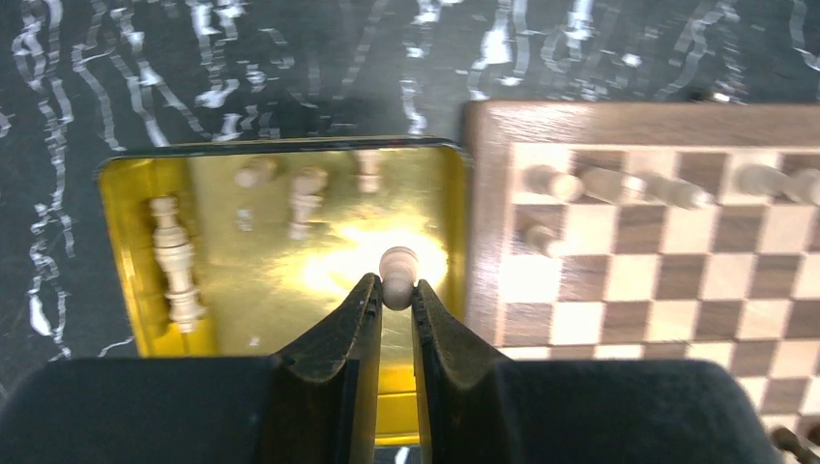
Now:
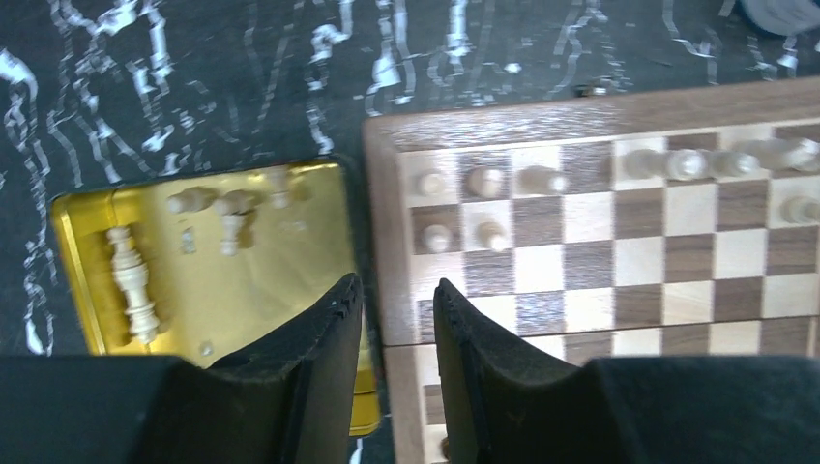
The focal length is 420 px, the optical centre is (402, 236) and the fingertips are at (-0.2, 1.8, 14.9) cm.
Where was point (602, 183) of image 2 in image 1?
[711, 195]
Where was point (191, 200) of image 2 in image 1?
[261, 175]
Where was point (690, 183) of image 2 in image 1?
[796, 203]
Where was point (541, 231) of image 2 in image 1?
[641, 239]
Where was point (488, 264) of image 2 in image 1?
[583, 269]
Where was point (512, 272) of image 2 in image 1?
[606, 279]
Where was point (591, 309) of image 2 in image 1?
[674, 321]
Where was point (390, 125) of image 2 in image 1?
[505, 110]
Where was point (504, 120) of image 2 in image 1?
[627, 119]
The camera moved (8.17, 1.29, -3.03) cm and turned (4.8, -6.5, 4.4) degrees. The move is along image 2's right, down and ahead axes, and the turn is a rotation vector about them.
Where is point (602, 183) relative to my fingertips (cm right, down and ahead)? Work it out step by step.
Same point in image 1: (711, 195)
Lens distortion: small
With the camera's turn undone = (711, 195) rotated by (-4.8, 6.5, -4.4) degrees = (785, 200)
Disparity in x = 785 − 602 = 183 px
Pixels from centre = 785 − 402 = 383 px
Depth = (focal length × move right − pixels from centre × move ahead) ÷ disparity = (420 × 8.17 − 383 × (-3.03)) ÷ 183 = (3431.4 − (-1160.49)) ÷ 183 = 4591.89 ÷ 183 = 25.1 cm
Right of the camera ≈ 12.1 cm
Down from the camera ≈ -3.2 cm
From the fingertips = (right, down, depth) − fingertips = (12.1, -3.2, 25.1) − (-0.2, 1.8, 14.9) = (12.3, -5.0, 10.2) cm
Would closing now pinch that exact spot? no
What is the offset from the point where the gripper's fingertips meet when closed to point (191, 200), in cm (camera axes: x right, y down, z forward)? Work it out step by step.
Same point in image 1: (261, 175)
Lens distortion: small
With the camera's turn undone = (261, 175) rotated by (-4.8, 6.5, -4.4) degrees = (310, 221)
Disparity in x = 310 − 191 = 119 px
Pixels from centre = 310 − 402 = -92 px
Depth = (focal length × move right − pixels from centre × move ahead) ÷ disparity = (420 × 8.17 − (-92) × (-3.03)) ÷ 119 = (3431.4 − 278.76) ÷ 119 = 3152.64 ÷ 119 = 26.5 cm
Right of the camera = (x − centre x) × depth ÷ focal length = (191 − 402) × 26.5 ÷ 420 = -13.3 cm
Down from the camera = (y − centre y) × depth ÷ focal length = (200 − 236) × 26.5 ÷ 420 = -2.3 cm
From the fingertips = (right, down, depth) − fingertips = (-13.3, -2.3, 26.5) − (-0.2, 1.8, 14.9) = (-13.1, -4.1, 11.6) cm
Would closing now pinch that exact spot? no
